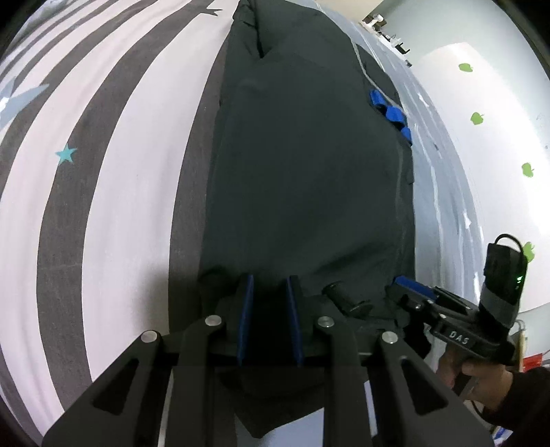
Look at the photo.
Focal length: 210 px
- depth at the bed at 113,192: 11.1 cm.
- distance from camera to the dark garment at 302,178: 14.6 cm.
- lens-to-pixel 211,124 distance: 15.3 cm.
